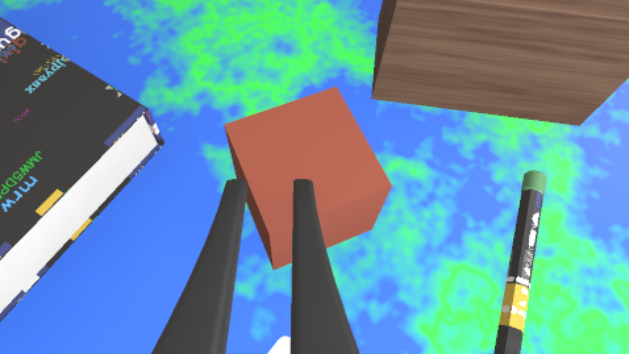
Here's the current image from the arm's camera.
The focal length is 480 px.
Along the gripper's pointing direction, would the block seen at x=509, y=13 lie beyond a 2 cm advance?
1) Yes 2) No
1) Yes
Ignoring left-right and up-down, how far ahead of the fingers along the tool axis is the cube seen at x=315, y=154?
1) 2.5 cm 2) 1.4 cm 3) 4.4 cm
2) 1.4 cm
How much more must the gripper move forward for its fingers to be level with pixel x=588, y=215?
1) 3.0 cm 2) 5.0 cm
1) 3.0 cm
I need to center on the cube seen at x=315, y=154. Shift left or right?
1) left 2) right
2) right
